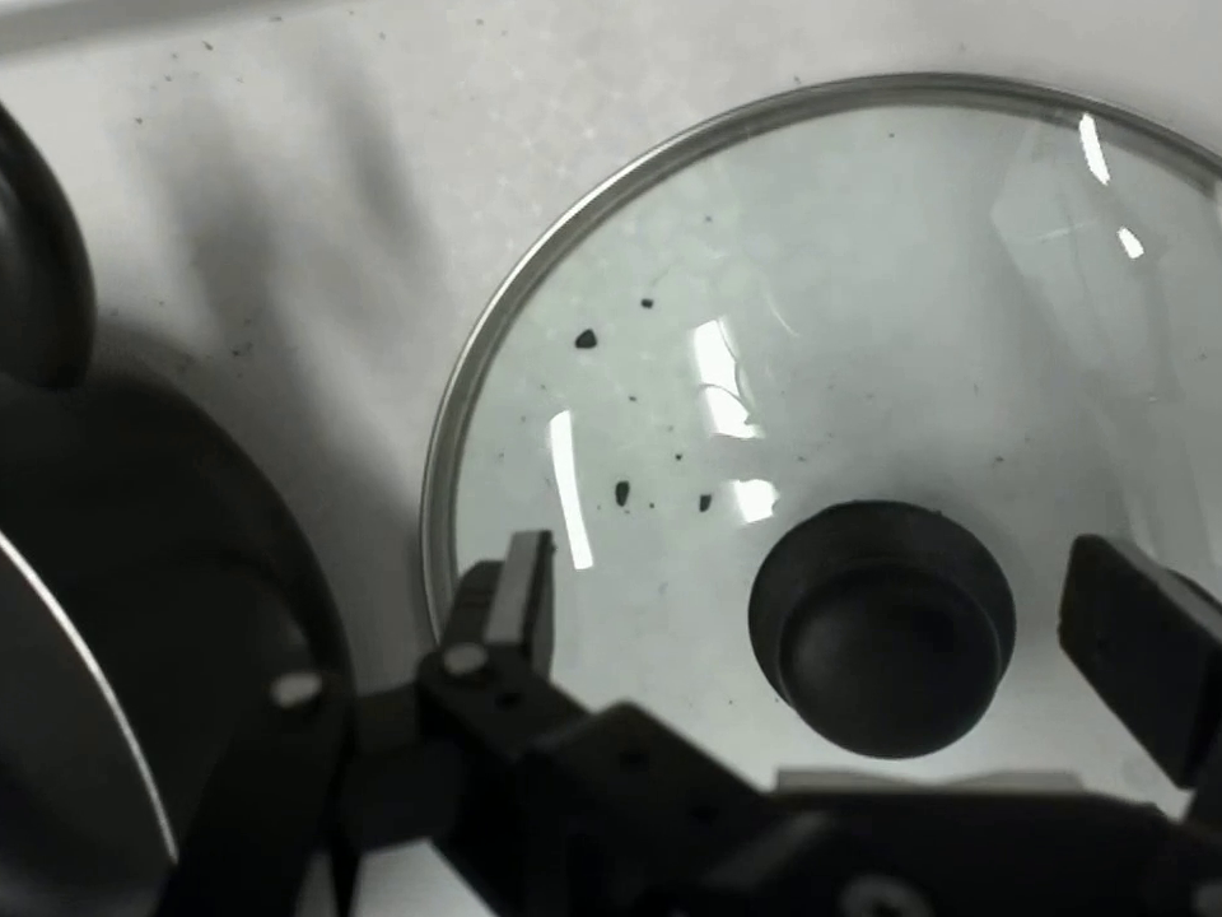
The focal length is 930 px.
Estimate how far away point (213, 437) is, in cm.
26.1
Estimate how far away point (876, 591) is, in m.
0.200
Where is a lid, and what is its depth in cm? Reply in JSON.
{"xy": [929, 329], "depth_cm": 23.6}
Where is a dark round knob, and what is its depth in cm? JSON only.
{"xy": [885, 628], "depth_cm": 19.9}
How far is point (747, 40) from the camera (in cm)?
23.1
